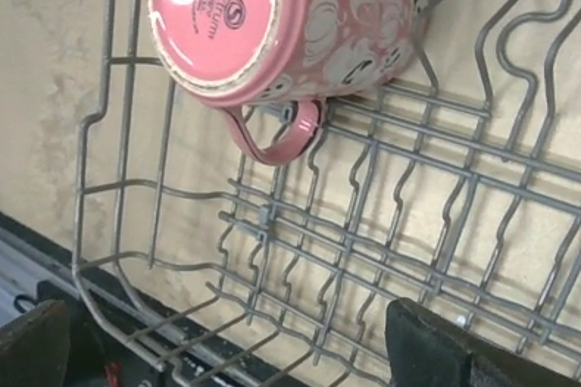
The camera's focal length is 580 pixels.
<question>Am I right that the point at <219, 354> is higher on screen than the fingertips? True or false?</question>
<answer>False.</answer>
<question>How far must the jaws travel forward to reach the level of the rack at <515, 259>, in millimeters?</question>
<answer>About 102 millimeters.</answer>
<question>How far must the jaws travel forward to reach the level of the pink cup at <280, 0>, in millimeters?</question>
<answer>About 124 millimeters.</answer>
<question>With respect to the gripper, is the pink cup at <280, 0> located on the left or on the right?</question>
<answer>Right.</answer>
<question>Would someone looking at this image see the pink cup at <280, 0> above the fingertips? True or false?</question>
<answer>True.</answer>
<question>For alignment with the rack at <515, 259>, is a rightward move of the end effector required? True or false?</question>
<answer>True.</answer>
